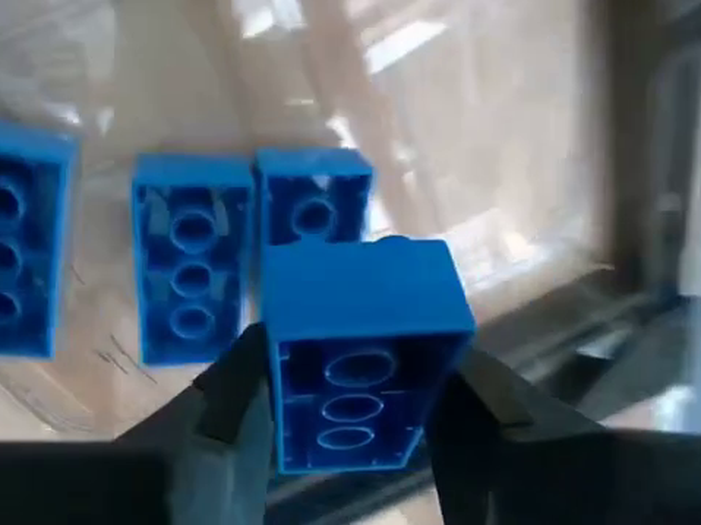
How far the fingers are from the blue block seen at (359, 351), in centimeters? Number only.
3.4
